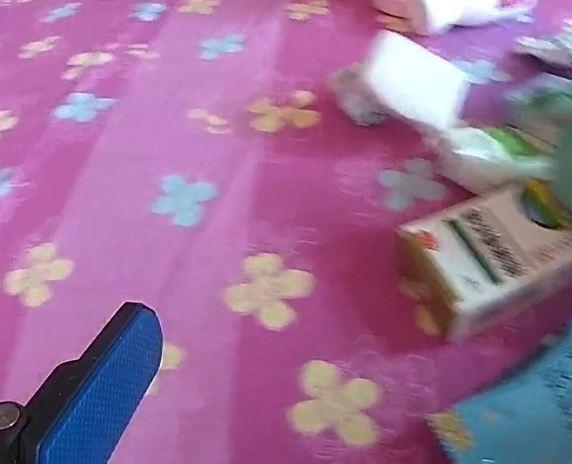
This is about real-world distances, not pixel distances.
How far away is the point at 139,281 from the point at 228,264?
4.7 cm

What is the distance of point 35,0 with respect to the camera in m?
0.509

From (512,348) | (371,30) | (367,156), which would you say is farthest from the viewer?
(371,30)

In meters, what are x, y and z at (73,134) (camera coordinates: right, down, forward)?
(-0.151, -0.063, 0.332)

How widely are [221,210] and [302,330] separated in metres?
0.086

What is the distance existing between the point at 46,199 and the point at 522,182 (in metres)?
0.276

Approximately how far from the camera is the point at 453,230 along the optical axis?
220 millimetres

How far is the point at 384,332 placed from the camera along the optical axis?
22.1 centimetres

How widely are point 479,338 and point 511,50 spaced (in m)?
0.264

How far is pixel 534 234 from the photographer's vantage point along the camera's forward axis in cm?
21.3

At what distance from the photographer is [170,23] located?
425 mm

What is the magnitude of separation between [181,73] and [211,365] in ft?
0.778

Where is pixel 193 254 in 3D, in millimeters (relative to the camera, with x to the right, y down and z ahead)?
(-48, 12, 259)

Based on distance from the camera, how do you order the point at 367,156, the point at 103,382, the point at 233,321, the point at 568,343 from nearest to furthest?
the point at 103,382, the point at 568,343, the point at 233,321, the point at 367,156

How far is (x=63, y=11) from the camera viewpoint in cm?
47.5

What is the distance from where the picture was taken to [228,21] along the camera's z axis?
418 millimetres

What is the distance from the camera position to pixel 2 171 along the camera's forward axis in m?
0.315

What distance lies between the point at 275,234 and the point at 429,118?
109 mm

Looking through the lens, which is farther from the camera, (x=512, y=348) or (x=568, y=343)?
(x=512, y=348)

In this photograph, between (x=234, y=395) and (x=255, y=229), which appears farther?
(x=255, y=229)

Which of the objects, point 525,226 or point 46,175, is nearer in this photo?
point 525,226

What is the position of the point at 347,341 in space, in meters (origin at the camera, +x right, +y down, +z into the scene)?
(0.026, 0.049, 0.221)

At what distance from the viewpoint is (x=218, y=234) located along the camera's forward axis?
0.266 metres
